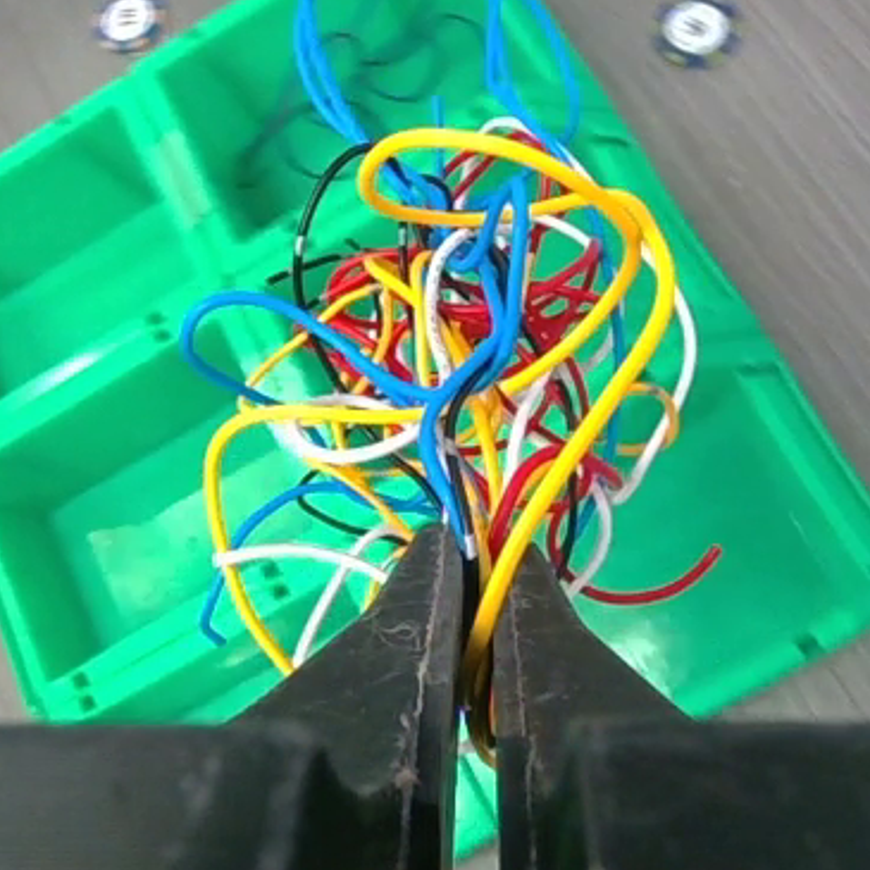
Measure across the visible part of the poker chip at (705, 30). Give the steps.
Actual size ≈ 3.6 cm
Endpoints: (659, 30), (735, 30)
Apparent size = 735 - 659 = 76 px
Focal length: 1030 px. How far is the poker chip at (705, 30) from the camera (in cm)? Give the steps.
Distance = focal length × actual size / apparent size = 1030 × 3.6 / 76 = 48.8 cm
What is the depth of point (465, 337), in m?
0.167
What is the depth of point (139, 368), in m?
0.429
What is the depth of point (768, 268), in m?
0.463
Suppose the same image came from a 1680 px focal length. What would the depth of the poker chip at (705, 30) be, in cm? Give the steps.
Distance = focal length × actual size / apparent size = 1680 × 3.6 / 76 = 79.6 cm
